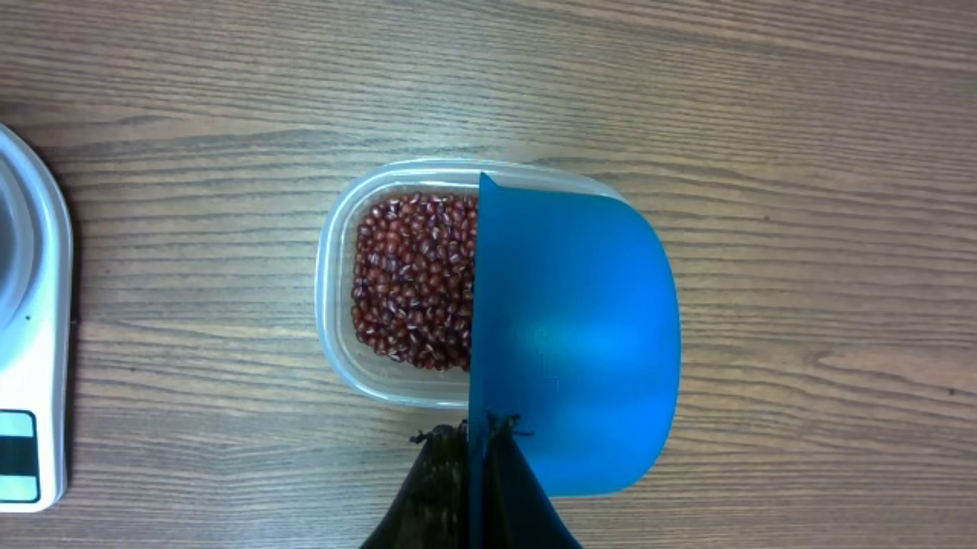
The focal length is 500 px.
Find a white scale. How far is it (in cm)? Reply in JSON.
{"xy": [35, 223], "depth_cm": 25.3}
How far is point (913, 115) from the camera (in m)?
0.340
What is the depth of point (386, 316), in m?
0.255
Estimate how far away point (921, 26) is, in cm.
33.6
